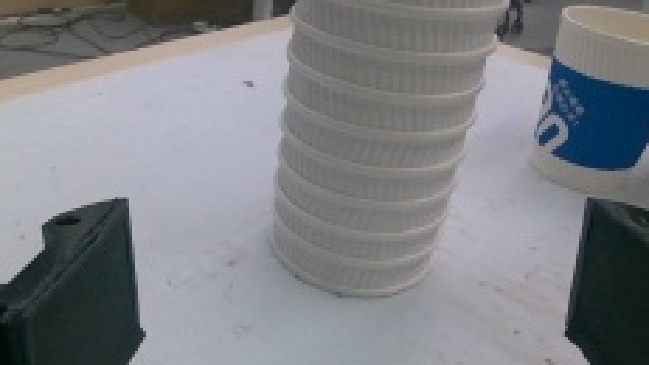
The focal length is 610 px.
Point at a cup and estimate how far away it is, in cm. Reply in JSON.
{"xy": [625, 51], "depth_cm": 31.4}
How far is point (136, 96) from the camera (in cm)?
40.3
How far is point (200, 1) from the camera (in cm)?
260.2
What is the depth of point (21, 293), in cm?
7.4
